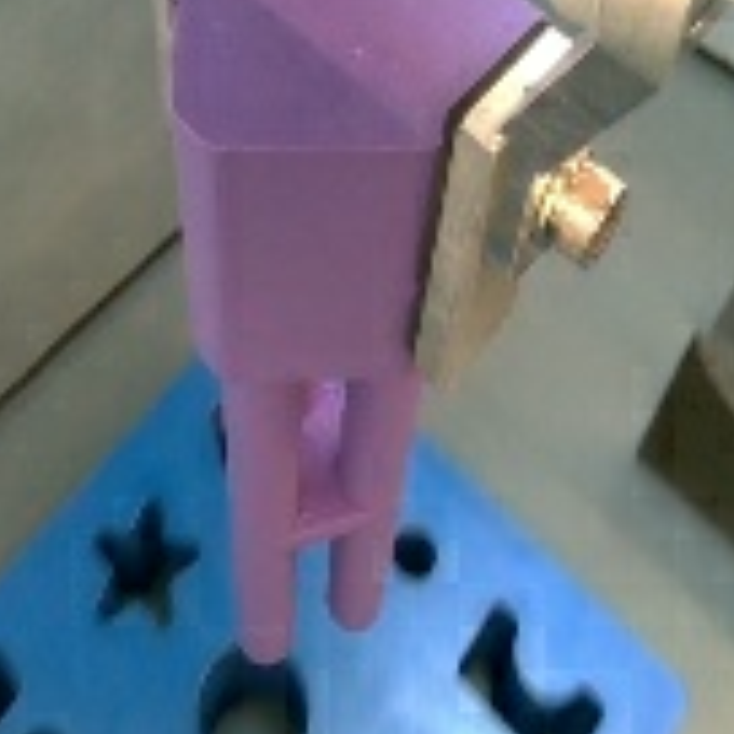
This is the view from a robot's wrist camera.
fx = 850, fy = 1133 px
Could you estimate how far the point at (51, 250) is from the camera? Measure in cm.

44.6 centimeters.

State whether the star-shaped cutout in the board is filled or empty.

The star-shaped cutout is empty.

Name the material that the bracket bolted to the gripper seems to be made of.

Bare metal

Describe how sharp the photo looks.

The photo looks soft and low in resolution, with blurry edges.

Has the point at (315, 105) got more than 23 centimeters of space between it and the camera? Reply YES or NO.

NO.

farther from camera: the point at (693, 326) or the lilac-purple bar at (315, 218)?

The point at (693, 326).

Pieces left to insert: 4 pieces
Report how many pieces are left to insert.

There are 4 pieces left to insert.

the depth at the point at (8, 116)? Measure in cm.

42.4 centimeters.

